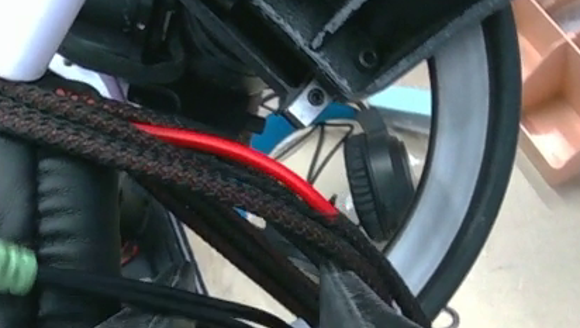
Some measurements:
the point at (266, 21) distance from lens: 0.195 metres
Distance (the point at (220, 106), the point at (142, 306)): 0.205 metres
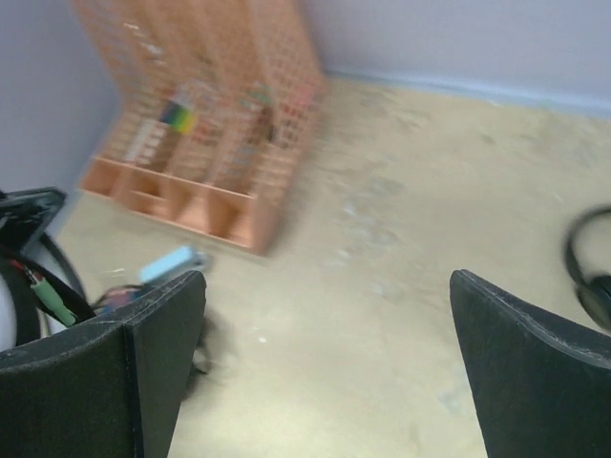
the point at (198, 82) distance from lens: 0.758 metres
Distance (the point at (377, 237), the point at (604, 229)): 0.306 metres
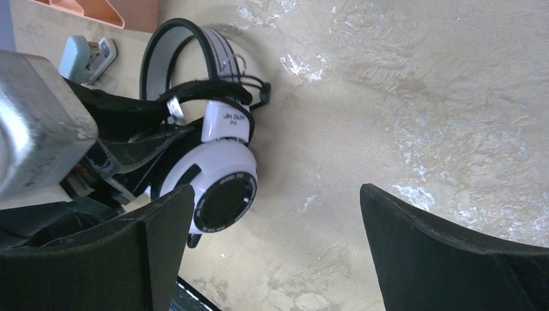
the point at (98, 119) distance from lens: 0.188 metres
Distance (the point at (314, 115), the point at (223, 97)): 0.084 metres
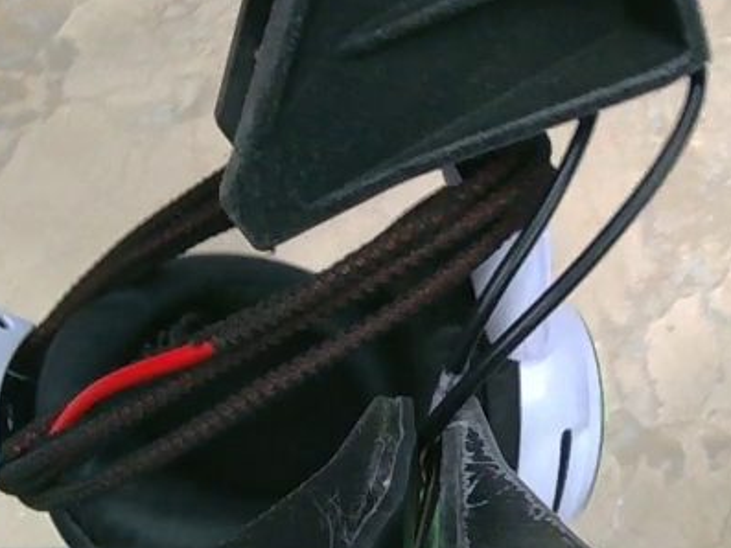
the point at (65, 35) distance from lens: 0.418 metres
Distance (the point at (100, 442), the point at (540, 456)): 0.090 metres
